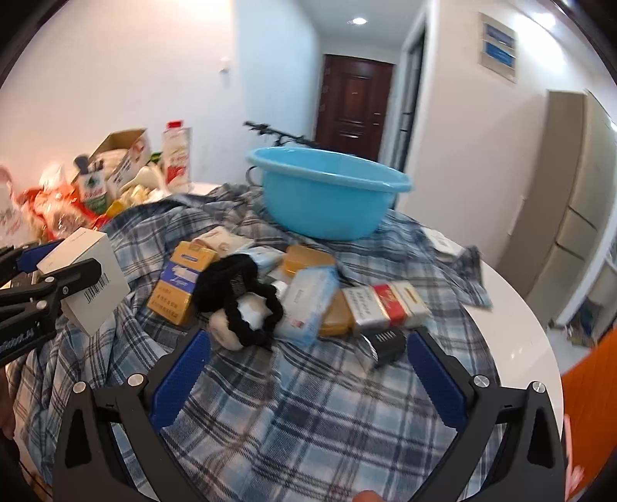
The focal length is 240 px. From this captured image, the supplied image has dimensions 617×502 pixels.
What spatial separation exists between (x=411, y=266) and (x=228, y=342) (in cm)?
27.6

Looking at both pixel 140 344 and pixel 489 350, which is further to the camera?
pixel 489 350

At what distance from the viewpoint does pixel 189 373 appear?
0.267ft

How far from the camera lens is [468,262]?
350 millimetres

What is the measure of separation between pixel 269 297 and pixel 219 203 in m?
0.279

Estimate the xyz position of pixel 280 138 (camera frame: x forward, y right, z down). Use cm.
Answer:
(130.5, -17.2, -74.1)

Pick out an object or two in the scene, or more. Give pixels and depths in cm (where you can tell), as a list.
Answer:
- tissue pack [309, 301]: 21.4 cm
- black scrunchie [239, 289]: 20.2 cm
- small black box [385, 345]: 19.5 cm
- yellow cigarette pack [184, 285]: 21.2 cm
- plaid cloth [309, 416]: 15.9 cm
- round white table [528, 335]

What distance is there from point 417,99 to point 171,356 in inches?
102.06

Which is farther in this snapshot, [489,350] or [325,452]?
[489,350]

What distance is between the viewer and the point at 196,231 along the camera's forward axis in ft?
1.121

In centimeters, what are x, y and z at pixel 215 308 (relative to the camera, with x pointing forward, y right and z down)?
(20.0, -8.4, 4.3)

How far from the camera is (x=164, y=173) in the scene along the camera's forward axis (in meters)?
0.476

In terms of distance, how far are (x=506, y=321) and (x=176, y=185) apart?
72.8 centimetres

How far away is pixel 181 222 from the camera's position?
1.059 ft

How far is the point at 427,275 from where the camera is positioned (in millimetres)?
317

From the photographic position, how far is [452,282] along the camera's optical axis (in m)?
0.315

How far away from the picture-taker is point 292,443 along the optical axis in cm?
13.8

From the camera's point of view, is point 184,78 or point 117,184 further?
point 184,78
